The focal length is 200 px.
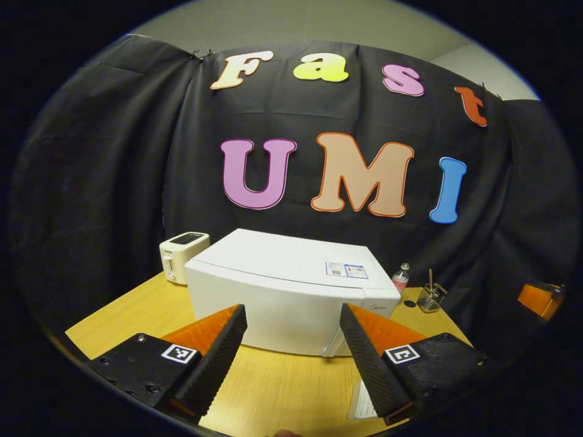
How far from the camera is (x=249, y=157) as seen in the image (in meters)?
0.679

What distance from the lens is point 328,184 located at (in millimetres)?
622

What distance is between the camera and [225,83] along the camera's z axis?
0.641 metres

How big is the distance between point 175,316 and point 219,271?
312 mm

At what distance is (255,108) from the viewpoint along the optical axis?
2.106 ft

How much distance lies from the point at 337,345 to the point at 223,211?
650 mm

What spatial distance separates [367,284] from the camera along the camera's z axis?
0.303 m

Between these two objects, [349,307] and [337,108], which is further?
[337,108]

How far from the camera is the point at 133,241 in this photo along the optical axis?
615 millimetres

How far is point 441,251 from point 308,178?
0.622 m

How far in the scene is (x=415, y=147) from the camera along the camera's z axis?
55.3 cm

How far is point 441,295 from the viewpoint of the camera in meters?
0.457

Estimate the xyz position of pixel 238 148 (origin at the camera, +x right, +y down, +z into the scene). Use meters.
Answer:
(-0.203, -0.306, 0.680)

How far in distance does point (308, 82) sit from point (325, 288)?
2.602ft

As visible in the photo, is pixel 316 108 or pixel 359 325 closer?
pixel 359 325

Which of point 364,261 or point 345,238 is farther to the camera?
point 345,238

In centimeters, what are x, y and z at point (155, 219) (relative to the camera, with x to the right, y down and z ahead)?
(-61.8, 0.0, 72.9)

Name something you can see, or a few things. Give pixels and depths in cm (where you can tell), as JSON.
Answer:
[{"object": "wooden table", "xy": [281, 389]}, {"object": "glass holder", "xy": [431, 297]}, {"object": "white ridged tray", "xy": [362, 401]}, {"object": "cream toaster", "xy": [182, 256], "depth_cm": 55.1}, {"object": "white microwave", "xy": [286, 291], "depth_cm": 28.5}, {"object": "small bottle", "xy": [400, 278], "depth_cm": 51.0}]
